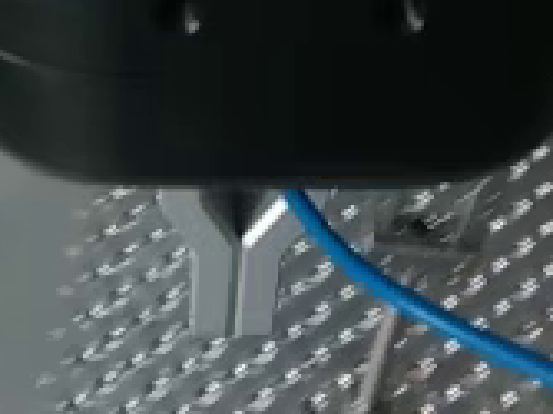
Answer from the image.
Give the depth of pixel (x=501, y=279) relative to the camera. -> About 41.7 cm
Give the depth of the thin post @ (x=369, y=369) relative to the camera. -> About 35.1 cm
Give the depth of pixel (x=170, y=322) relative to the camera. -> About 39.9 cm
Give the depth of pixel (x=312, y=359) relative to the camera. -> About 39.8 cm
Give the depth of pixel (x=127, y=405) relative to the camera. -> About 37.8 cm
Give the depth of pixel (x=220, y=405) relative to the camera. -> About 37.9 cm
